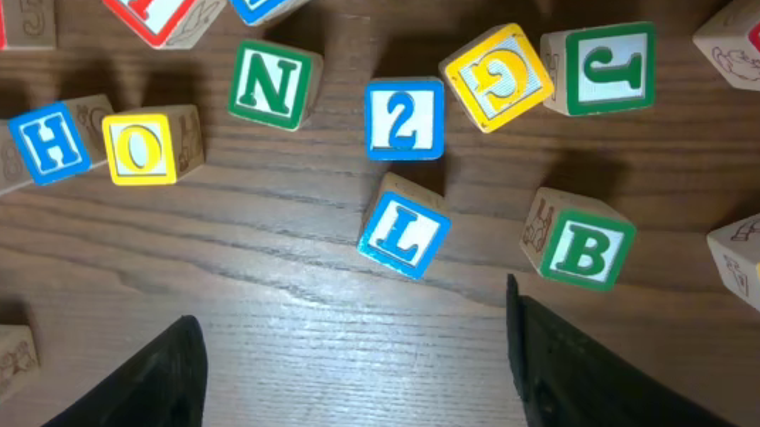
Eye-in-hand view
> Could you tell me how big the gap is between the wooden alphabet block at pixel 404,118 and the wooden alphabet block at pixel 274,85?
around 19 millimetres
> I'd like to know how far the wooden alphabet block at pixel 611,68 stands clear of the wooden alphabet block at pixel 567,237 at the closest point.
around 35 millimetres
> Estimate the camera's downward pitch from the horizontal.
around 70°
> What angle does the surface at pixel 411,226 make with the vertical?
around 88°
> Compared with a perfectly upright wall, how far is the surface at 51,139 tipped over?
around 90°
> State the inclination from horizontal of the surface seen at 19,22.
around 88°
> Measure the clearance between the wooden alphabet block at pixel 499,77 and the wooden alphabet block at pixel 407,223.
around 35 millimetres
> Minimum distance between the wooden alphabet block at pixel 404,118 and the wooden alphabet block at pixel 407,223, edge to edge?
around 12 millimetres
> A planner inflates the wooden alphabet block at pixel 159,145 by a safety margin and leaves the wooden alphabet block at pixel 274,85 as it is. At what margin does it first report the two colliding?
around 26 millimetres
